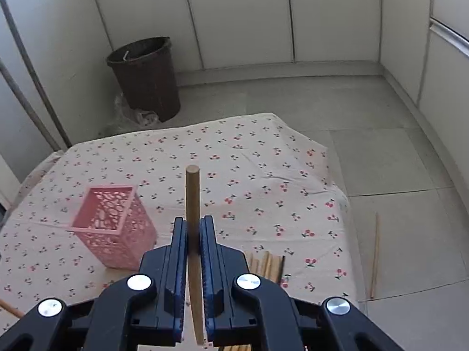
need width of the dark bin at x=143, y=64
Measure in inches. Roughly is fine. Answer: 8 inches
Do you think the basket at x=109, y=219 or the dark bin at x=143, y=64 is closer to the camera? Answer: the basket
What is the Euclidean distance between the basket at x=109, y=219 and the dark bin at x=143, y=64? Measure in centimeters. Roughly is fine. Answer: 70 centimeters
